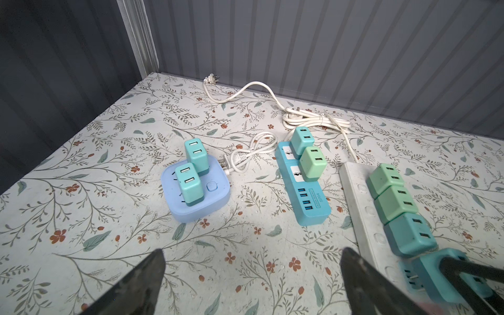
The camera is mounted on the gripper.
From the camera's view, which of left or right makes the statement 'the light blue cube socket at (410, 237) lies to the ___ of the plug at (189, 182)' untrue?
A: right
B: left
B: left
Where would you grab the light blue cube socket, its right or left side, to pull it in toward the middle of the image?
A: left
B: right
A: left
